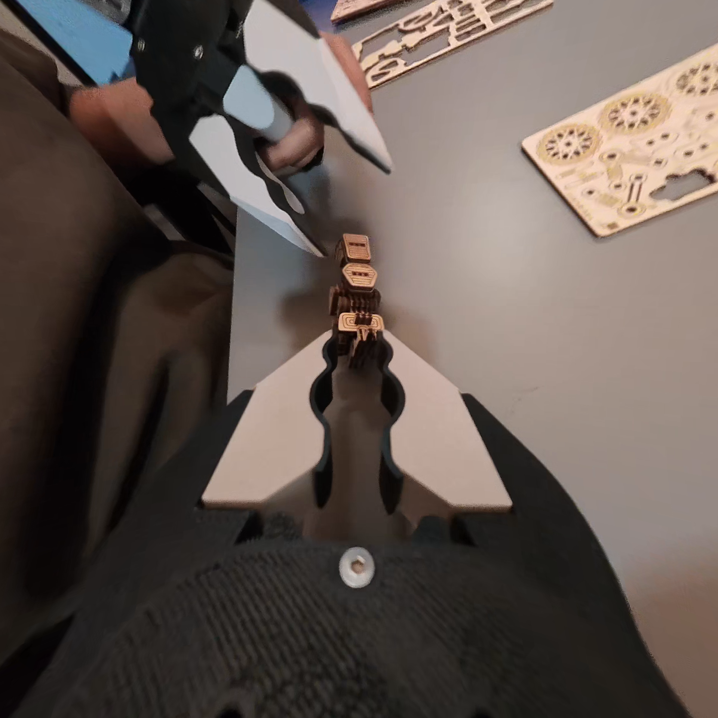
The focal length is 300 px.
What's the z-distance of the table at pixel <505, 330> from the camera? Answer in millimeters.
Around 160 mm.
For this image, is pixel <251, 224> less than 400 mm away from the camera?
Yes.
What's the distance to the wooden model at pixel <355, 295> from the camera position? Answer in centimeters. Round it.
Around 16 cm.
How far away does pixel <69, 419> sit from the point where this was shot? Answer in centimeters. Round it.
Around 15 cm.
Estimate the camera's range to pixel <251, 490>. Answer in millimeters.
Around 66 mm.
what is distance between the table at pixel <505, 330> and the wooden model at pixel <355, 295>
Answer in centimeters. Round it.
Around 8 cm.
